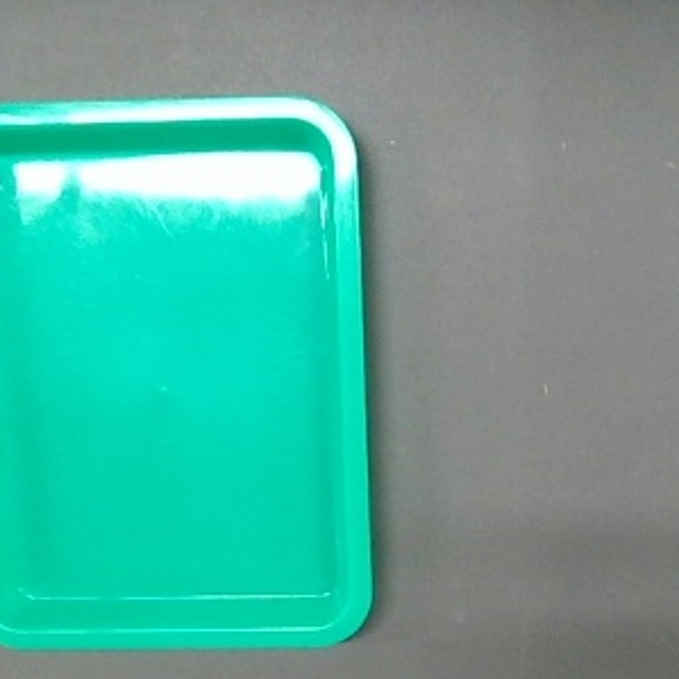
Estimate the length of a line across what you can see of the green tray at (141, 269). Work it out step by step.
Actual span ≈ 33.3 cm
Edge pixels: (130, 102), (149, 647)
Span in the image = sqrt((149 - 130)^2 + (647 - 102)^2) = 545 px
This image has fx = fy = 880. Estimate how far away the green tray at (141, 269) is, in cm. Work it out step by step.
Distance = focal length * actual span / span in the image = 880 * 33.3 / 545 = 53.8 cm
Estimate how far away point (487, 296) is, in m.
0.543
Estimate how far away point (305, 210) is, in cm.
53.3
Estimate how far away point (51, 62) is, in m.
0.521
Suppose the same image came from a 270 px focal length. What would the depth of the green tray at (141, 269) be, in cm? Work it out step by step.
Distance = focal length * actual span / span in the image = 270 * 33.3 / 545 = 16.5 cm
